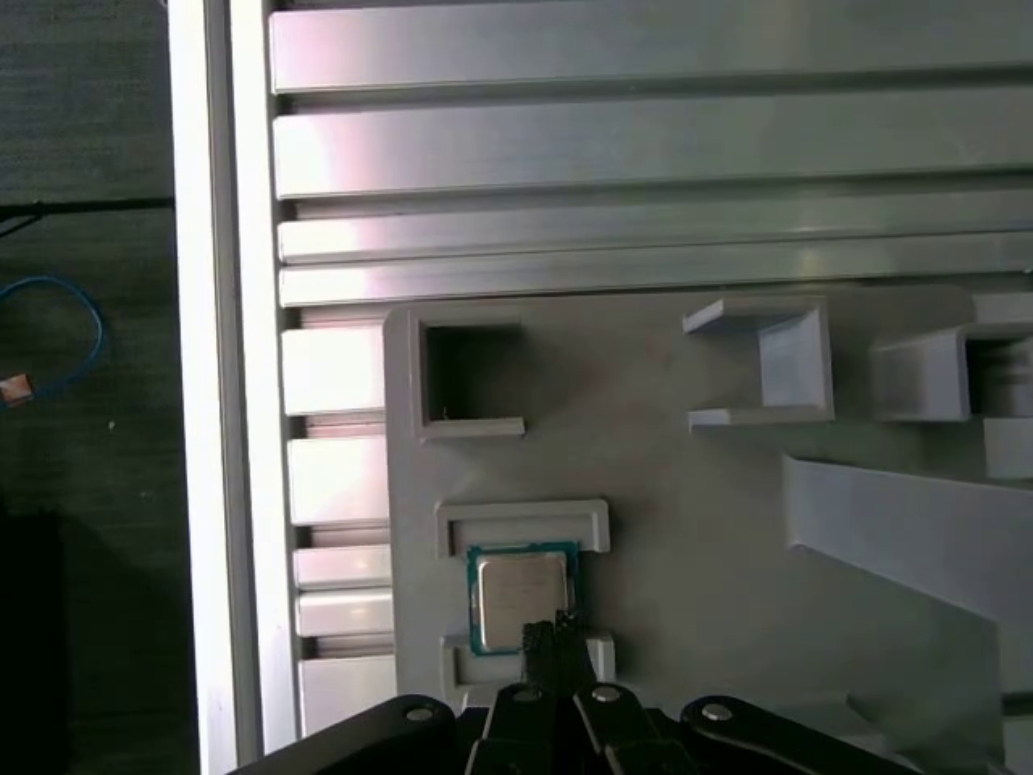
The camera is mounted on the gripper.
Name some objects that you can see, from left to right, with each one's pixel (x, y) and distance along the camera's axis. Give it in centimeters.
1. computer processor chip: [510, 588], 21.1 cm
2. gray plastic fixture board: [657, 435], 22.9 cm

